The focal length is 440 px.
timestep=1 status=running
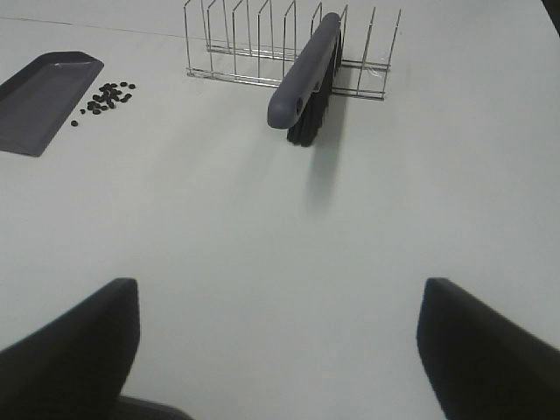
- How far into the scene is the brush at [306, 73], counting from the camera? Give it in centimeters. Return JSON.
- {"answer_cm": 43.7}
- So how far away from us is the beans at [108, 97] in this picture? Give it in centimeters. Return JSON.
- {"answer_cm": 62.3}
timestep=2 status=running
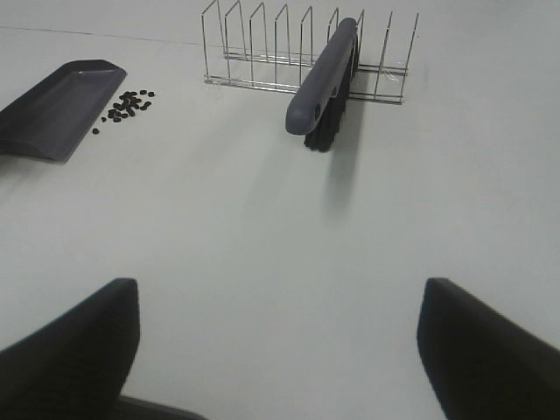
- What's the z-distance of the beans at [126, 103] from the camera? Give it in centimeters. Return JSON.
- {"answer_cm": 63.6}
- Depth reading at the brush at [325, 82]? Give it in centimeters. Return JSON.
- {"answer_cm": 43.4}
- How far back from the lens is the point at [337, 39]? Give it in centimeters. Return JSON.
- {"answer_cm": 54.4}
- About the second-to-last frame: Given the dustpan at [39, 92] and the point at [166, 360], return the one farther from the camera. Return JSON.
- {"answer": "dustpan at [39, 92]"}
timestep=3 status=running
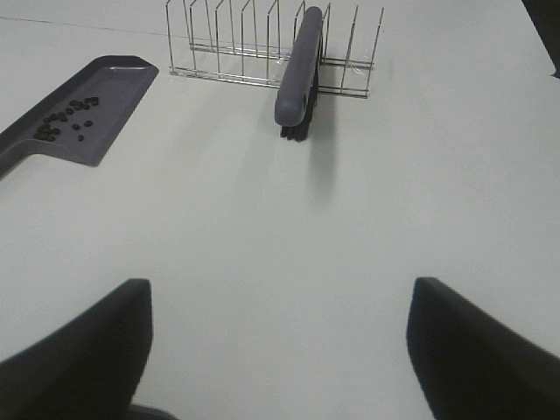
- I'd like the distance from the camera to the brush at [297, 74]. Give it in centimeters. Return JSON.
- {"answer_cm": 44.7}
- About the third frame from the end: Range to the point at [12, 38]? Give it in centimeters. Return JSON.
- {"answer_cm": 73.4}
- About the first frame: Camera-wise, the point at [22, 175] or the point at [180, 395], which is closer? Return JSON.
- {"answer": "point at [180, 395]"}
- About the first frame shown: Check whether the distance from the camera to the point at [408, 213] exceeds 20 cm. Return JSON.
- {"answer": true}
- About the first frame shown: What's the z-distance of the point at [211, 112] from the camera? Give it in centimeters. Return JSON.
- {"answer_cm": 60.4}
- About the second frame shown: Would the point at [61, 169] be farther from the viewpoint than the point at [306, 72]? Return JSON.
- {"answer": false}
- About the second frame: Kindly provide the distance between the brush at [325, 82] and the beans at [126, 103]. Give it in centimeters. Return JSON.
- {"answer_cm": 33.6}
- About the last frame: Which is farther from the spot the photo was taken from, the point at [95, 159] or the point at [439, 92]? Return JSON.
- {"answer": "point at [439, 92]"}
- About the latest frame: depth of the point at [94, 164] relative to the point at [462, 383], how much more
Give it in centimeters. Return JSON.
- {"answer_cm": 42.6}
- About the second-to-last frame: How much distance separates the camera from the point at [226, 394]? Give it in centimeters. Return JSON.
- {"answer_cm": 35.0}
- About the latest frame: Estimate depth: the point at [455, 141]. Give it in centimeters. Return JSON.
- {"answer_cm": 56.5}
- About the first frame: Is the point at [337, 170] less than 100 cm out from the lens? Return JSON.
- {"answer": true}
